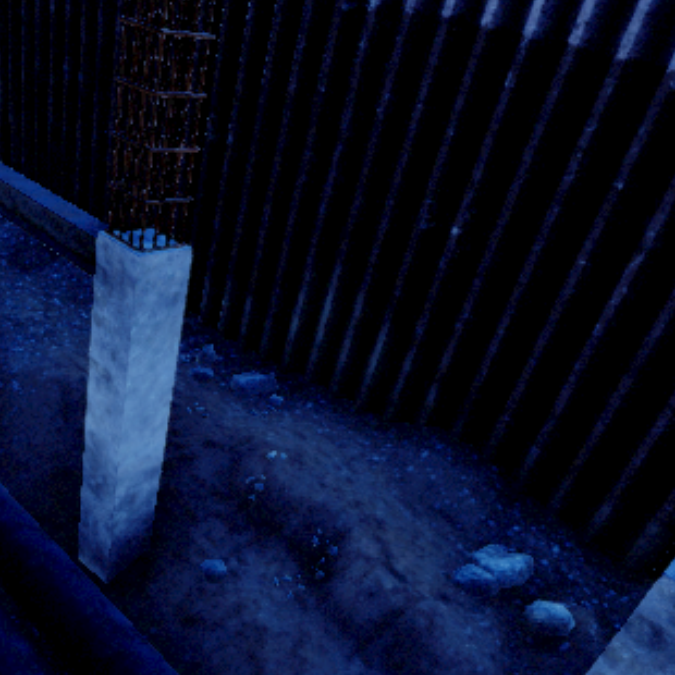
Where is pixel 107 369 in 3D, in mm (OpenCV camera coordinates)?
(-2227, 308, 6518)

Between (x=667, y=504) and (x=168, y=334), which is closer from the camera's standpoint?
(x=168, y=334)

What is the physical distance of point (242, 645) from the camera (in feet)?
22.4

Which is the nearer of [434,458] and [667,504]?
[667,504]

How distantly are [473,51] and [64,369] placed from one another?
679 centimetres

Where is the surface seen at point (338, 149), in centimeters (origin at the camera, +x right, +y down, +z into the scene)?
(-9, -238, 997)

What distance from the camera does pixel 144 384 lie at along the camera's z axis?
21.6 ft

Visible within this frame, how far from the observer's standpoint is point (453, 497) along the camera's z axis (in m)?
8.73

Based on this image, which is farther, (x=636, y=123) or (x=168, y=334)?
(x=636, y=123)

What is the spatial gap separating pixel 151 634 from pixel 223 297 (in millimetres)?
6413

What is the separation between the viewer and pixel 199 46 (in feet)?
36.7

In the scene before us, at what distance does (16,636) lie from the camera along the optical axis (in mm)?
5271

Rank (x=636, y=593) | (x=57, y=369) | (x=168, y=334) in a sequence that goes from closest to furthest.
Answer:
(x=168, y=334)
(x=636, y=593)
(x=57, y=369)

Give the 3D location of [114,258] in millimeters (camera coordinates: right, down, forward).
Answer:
(-1980, -676, 6109)

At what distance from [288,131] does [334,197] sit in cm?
118

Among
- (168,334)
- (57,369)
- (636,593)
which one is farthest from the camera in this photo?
(57,369)

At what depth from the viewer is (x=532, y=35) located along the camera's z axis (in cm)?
832

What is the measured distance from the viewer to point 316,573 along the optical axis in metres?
7.63

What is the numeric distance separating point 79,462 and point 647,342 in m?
6.97

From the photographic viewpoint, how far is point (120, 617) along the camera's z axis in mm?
5799

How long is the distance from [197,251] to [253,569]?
6.21m

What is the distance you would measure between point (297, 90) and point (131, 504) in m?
6.12

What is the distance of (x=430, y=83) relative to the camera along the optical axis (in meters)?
9.07
